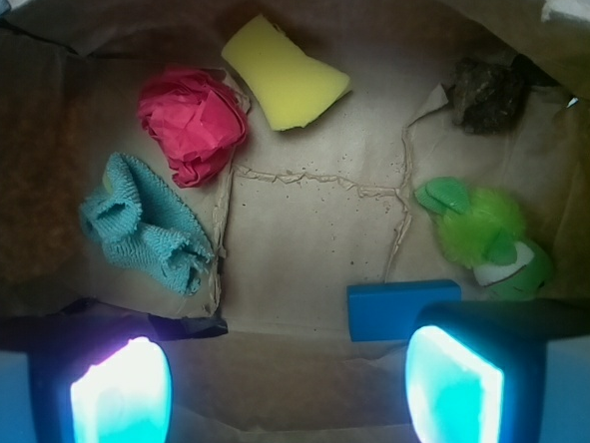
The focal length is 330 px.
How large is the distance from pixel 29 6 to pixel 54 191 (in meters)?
0.13

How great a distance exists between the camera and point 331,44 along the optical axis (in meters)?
0.19

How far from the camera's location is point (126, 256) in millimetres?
172

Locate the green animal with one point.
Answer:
[483, 236]

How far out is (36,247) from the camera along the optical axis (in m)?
0.17

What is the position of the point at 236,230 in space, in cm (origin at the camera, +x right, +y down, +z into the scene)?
(-3.7, 0.6, 20.6)

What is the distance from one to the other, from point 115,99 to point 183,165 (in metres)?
0.09

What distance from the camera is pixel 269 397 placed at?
0.689 feet

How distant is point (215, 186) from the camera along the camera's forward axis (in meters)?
0.20

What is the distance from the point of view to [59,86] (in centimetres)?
17.6

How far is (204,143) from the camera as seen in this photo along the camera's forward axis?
0.506 feet

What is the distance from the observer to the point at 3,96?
0.14m

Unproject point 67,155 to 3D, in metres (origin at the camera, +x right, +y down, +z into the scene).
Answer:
(-0.145, -0.042, 0.196)

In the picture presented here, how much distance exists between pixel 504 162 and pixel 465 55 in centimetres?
6.4

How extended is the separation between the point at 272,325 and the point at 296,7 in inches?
7.17
